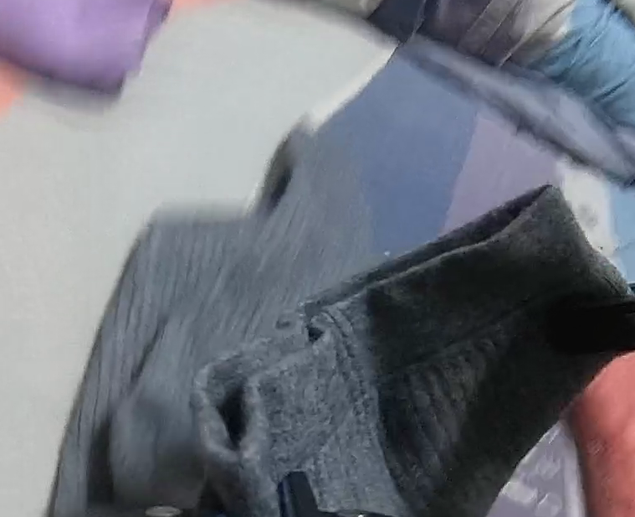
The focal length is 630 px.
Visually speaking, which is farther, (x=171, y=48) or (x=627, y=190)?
(x=627, y=190)

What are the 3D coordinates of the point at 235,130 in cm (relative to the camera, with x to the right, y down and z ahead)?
(-6.6, -10.6, 50.2)

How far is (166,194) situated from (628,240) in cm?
73.1

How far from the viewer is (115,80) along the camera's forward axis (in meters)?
0.444

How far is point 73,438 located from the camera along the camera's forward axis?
27.6 centimetres

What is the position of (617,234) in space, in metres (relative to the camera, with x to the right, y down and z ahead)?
(0.445, -0.046, 0.852)

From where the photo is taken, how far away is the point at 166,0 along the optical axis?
0.506 m

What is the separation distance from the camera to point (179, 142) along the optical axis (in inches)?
18.02

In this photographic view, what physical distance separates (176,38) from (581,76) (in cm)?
72.0

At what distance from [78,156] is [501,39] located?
72.7 centimetres

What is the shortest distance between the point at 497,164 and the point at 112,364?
0.582 meters

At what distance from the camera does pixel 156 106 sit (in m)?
0.467

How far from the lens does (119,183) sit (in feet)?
1.315

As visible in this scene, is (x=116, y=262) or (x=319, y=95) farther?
(x=319, y=95)

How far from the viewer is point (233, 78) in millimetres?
549

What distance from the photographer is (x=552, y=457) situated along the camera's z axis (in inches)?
18.13

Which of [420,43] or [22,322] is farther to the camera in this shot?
[420,43]

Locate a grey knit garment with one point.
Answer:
(362, 364)
